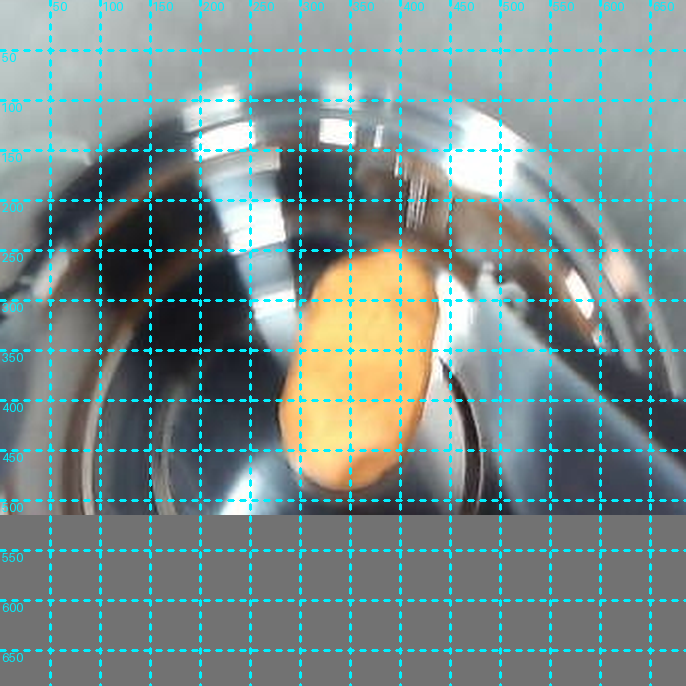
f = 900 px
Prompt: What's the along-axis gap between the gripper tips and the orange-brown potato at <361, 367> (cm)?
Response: around 15.2 cm

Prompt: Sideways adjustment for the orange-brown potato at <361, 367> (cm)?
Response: right by 3.2 cm

